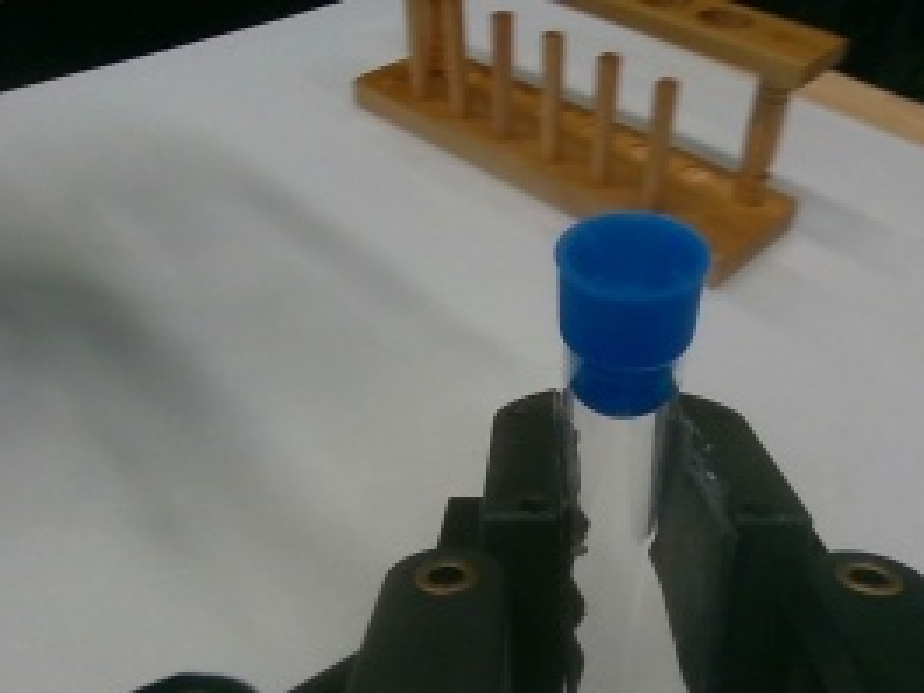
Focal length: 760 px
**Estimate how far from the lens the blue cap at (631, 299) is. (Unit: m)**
0.068m

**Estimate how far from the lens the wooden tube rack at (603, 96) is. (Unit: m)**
0.317m

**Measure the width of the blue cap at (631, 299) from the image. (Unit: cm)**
1.2cm

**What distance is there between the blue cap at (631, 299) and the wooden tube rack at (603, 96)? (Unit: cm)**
27.9cm

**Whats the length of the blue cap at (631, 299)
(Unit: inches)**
0.8in

